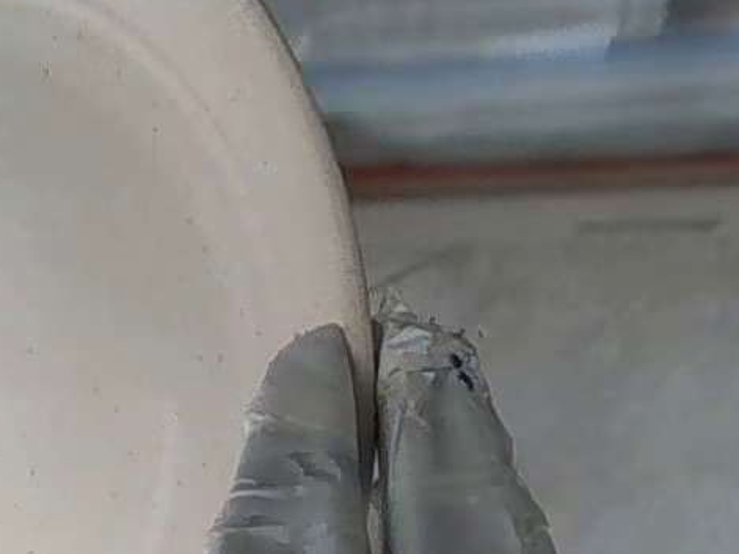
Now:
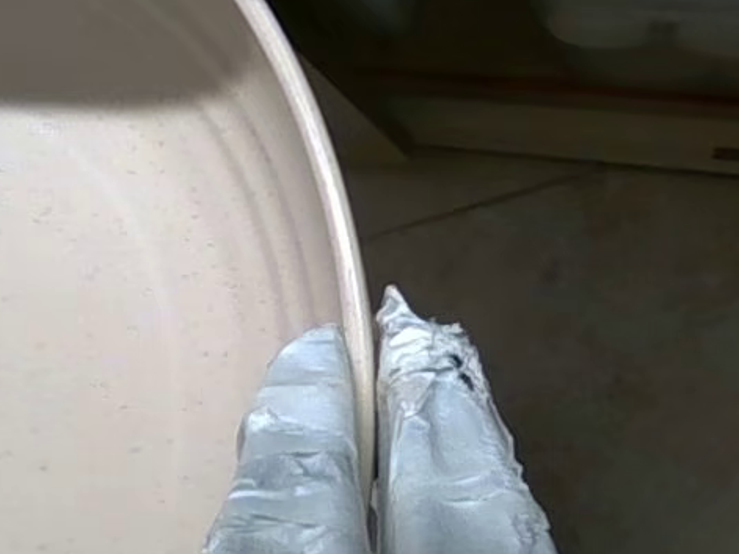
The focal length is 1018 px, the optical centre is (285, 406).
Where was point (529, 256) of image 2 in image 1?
hidden
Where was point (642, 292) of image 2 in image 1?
[534, 375]
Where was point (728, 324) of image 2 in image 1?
[633, 399]
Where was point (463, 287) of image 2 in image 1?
hidden
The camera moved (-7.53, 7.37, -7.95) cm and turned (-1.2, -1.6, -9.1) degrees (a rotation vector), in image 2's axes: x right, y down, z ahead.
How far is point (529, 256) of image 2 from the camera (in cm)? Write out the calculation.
Same point in image 1: hidden, so can't triangulate
Depth ≈ 74.4 cm
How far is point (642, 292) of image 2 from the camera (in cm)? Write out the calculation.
Same point in image 1: (534, 375)
Lens distortion: small
Corrected for the turn = (534, 375) rotated by (1.2, 1.6, 9.1) degrees = (568, 396)
Disparity in y = 396 - 292 = 104 px
Pixels from centre = 396 - 406 = -10 px
Depth = (focal length × move down - pixels from centre × move ahead) / disparity = (1018 × 7.37 - (-10) × (-7.95)) / 104 = (7502.66 - 79.5) / 104 = 7423.16 / 104 = 71.4 cm
